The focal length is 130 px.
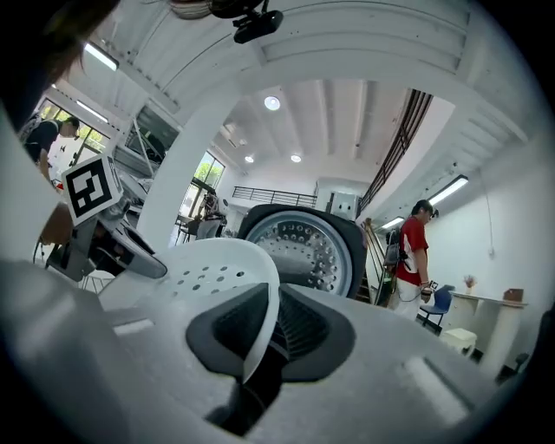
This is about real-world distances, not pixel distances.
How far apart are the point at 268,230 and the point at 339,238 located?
13.6 cm

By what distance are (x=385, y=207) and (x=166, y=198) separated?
3.955 m

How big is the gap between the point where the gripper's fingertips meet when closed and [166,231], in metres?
1.205

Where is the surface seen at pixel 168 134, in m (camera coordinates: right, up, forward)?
(-1.102, 0.871, 0.989)

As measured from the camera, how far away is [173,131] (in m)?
0.985

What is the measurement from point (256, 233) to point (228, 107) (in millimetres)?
1657

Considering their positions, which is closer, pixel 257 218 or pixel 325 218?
pixel 325 218

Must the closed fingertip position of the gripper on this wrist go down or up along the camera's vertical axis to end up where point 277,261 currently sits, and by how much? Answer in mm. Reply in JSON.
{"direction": "down", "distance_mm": 32}

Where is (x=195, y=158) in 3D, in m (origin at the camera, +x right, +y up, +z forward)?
(-0.729, 0.556, 1.034)

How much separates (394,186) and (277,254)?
9.513 ft

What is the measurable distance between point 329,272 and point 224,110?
1726mm

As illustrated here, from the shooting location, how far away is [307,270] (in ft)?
0.735

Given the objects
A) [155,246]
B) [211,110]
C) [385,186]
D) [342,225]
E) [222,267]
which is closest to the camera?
[222,267]

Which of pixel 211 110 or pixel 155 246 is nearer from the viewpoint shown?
pixel 155 246

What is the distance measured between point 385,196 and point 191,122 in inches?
139.58

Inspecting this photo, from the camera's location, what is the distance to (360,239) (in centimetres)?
18.7

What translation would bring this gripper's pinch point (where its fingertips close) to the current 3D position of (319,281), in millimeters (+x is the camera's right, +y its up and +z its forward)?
(87, -59, 105)

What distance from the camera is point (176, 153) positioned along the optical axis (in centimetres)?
89.9

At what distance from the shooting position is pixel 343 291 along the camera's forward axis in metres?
0.183

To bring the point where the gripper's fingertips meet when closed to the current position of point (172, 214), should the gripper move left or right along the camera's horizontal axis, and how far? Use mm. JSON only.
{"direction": "left", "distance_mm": 861}

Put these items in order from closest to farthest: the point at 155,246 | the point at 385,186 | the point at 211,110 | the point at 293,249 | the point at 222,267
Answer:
the point at 222,267
the point at 293,249
the point at 155,246
the point at 211,110
the point at 385,186

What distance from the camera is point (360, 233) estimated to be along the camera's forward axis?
191mm

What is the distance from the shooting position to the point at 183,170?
0.968 metres

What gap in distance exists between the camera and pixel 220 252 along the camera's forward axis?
0.565 ft

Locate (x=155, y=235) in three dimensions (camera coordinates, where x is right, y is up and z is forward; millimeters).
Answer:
(-965, -139, 836)

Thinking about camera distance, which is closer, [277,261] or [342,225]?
[342,225]

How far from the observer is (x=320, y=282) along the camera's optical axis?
211 mm
